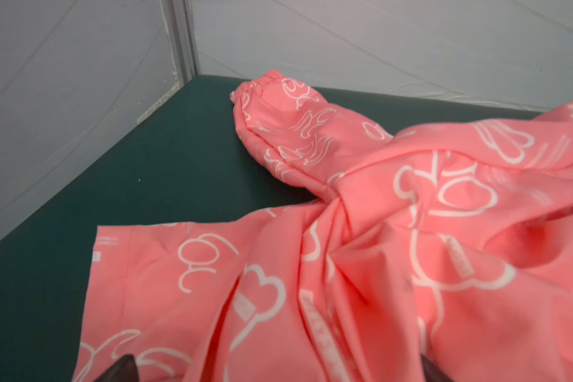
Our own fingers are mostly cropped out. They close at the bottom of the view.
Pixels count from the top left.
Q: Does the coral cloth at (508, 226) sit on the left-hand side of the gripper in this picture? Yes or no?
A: No
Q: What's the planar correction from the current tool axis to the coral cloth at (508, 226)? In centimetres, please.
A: Right by 11.2 centimetres / up by 2.8 centimetres.
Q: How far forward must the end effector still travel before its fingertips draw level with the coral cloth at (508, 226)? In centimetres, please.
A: 5.0 centimetres.
